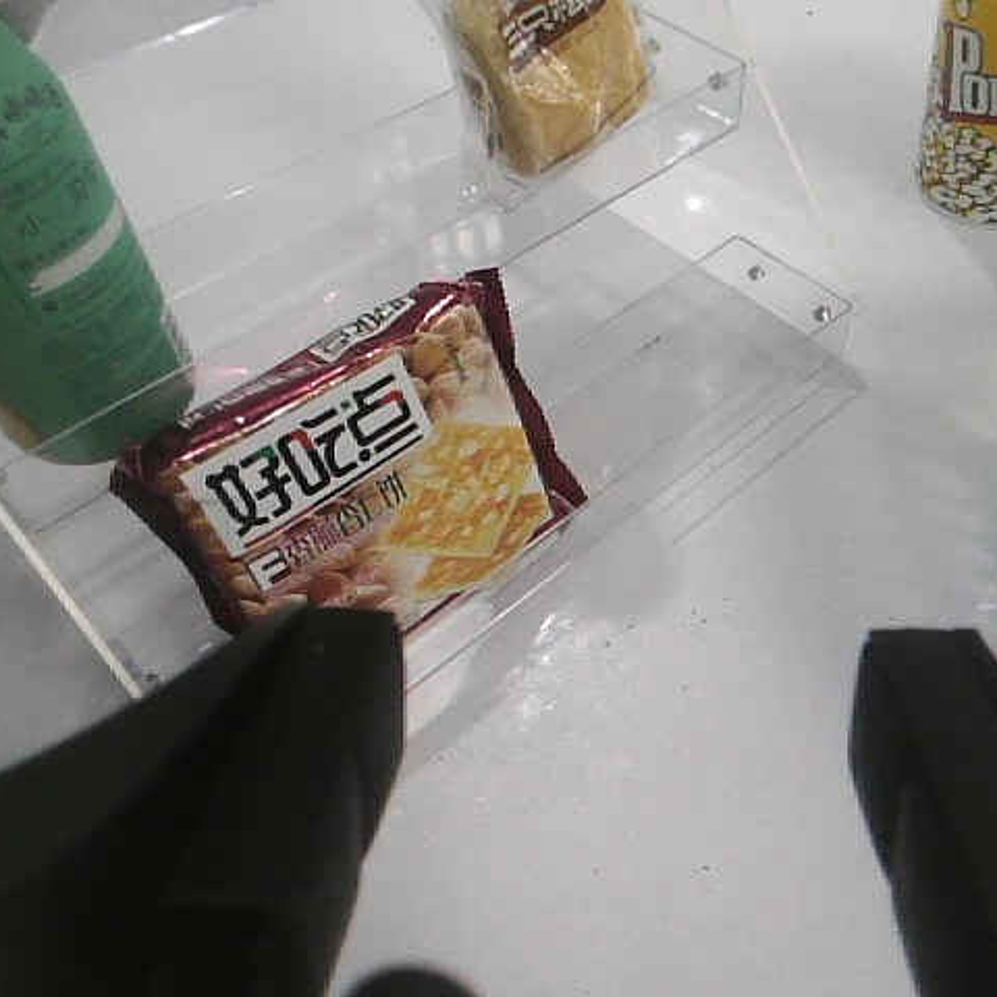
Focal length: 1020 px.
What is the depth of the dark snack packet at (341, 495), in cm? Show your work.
Physical span ≈ 13.6 cm
Opposite edges: (196, 577), (528, 392)
Span in pixels = √((528 − 196)² + (577 − 392)²) = 380 px
Distance = focal length × physical span ÷ span in pixels = 1020 × 13.6 ÷ 380 = 36.5 cm
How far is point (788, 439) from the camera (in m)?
0.487
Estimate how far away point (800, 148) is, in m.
0.641
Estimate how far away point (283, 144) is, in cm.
65.5
